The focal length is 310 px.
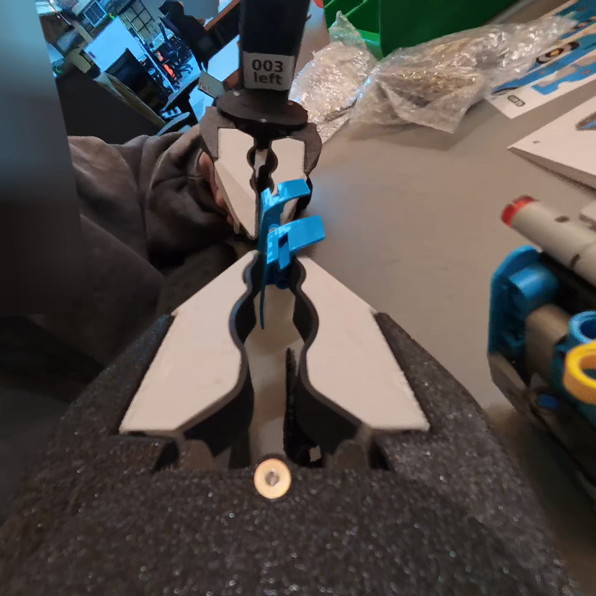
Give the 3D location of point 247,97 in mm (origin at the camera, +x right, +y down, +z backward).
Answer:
(-42, -162, -237)

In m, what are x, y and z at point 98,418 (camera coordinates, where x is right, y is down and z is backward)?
(-0.043, 0.026, -0.063)

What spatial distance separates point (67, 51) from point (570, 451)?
275.96 inches

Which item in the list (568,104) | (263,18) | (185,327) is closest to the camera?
(185,327)

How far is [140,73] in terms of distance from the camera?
336.2 cm

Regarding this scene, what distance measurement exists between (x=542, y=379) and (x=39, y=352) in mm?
322

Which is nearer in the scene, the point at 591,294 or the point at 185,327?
the point at 591,294

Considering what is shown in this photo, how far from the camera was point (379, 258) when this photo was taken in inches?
9.28

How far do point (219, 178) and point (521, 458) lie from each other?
0.209m

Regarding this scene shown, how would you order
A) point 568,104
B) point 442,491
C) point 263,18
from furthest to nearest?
point 568,104, point 263,18, point 442,491

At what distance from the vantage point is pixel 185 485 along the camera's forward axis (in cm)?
5.1

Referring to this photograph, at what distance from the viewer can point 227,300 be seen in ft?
0.324

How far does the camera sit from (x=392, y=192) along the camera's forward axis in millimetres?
268

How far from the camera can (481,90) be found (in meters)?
0.242

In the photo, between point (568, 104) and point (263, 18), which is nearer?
point (263, 18)

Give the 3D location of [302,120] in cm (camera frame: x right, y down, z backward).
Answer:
(0.2, -13.9, -23.2)

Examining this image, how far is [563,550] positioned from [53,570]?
6.28 inches

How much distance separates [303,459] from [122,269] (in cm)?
28.4

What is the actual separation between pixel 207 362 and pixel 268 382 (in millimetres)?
151

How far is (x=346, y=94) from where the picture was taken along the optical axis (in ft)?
1.193

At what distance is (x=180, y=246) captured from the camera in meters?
0.373

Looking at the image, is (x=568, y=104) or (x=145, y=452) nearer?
(x=145, y=452)

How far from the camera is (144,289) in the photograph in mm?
351
